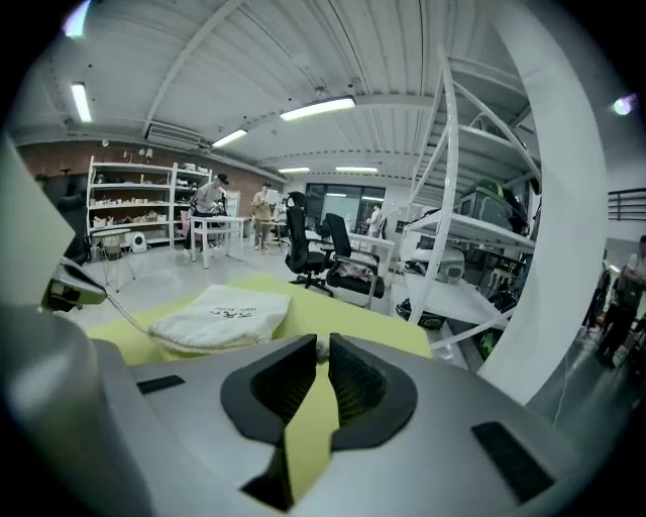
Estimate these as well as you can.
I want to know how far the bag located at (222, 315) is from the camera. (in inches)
11.6 inches
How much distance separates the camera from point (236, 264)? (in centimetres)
247.4 centimetres
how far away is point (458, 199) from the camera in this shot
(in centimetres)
127.2 centimetres
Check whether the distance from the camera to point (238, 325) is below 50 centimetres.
yes
